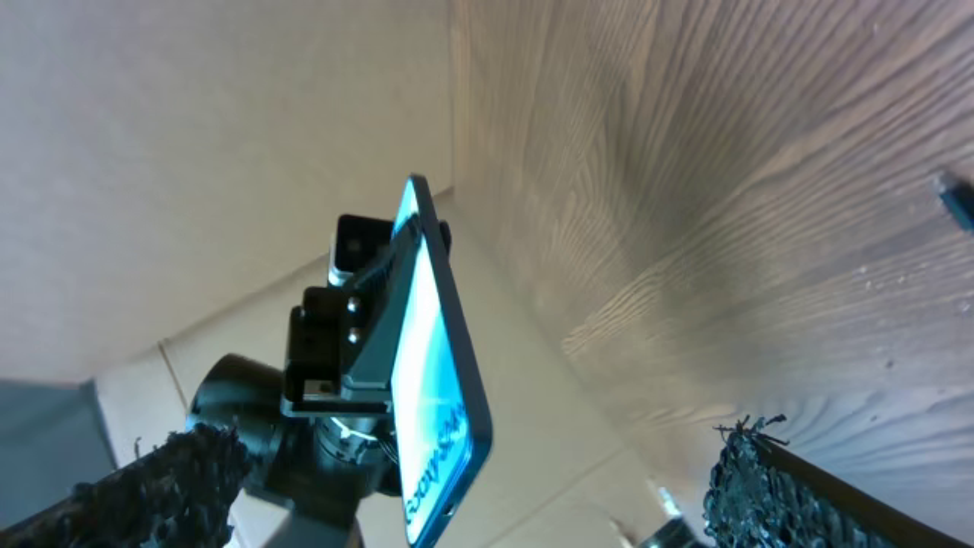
- Measure the gap from the fingertips to the phone at 442,411.
- roughly 0.069 m
